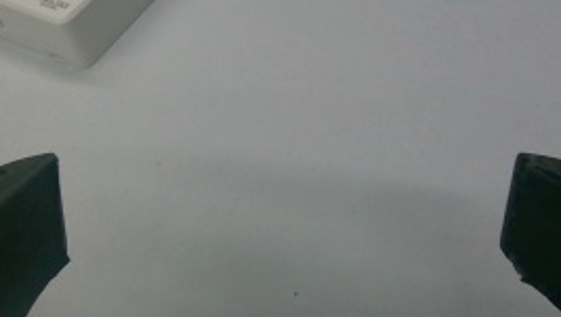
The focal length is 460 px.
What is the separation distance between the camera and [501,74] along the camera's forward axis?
0.569 feet

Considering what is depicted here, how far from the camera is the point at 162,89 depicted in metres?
0.172

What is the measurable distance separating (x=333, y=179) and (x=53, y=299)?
0.092 m

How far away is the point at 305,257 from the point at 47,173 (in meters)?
0.080

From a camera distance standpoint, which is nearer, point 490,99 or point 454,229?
point 454,229

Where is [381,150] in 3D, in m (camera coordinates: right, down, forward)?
(0.033, -0.003, 0.156)

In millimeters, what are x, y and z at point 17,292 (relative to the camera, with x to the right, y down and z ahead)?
(-43, 22, 71)

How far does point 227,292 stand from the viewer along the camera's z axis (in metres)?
0.131

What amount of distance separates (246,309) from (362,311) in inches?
1.24

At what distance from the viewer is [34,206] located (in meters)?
0.075

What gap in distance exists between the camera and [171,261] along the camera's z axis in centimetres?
13.6

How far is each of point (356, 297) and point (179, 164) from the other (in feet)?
0.230

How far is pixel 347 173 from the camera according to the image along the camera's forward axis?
15.2cm

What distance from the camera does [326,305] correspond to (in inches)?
5.09

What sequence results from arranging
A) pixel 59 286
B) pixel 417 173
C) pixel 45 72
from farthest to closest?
pixel 45 72, pixel 417 173, pixel 59 286

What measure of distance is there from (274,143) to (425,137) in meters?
0.051

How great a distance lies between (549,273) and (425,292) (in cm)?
4.9

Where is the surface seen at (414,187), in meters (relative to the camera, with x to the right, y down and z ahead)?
(0.042, 0.009, 0.148)

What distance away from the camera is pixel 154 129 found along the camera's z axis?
0.162 meters

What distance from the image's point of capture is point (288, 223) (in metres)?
0.142

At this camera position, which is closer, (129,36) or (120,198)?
(120,198)

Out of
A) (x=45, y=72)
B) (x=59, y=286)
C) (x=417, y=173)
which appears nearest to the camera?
(x=59, y=286)

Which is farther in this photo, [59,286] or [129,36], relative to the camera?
[129,36]
